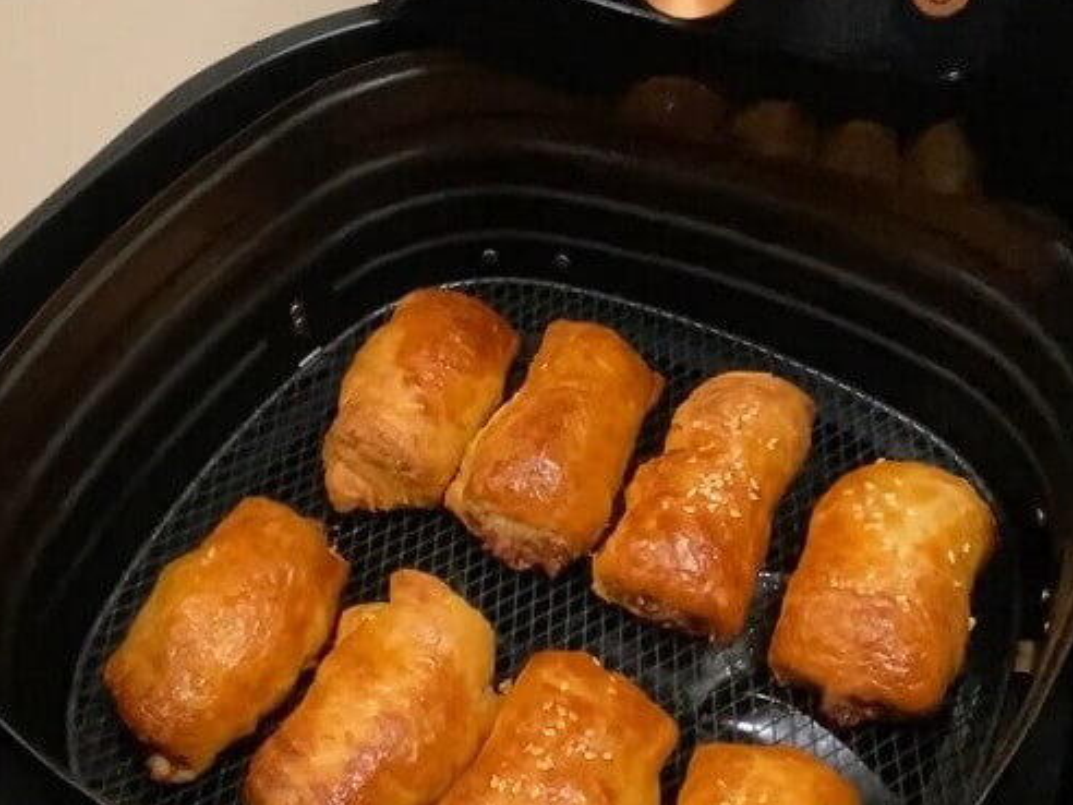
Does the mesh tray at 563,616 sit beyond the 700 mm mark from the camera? no
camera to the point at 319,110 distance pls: 390 mm
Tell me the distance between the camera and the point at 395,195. 419 mm
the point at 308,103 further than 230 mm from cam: yes
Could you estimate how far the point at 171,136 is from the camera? 372 mm
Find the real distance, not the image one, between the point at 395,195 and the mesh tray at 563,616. 109 mm
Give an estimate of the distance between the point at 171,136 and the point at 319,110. 36 mm
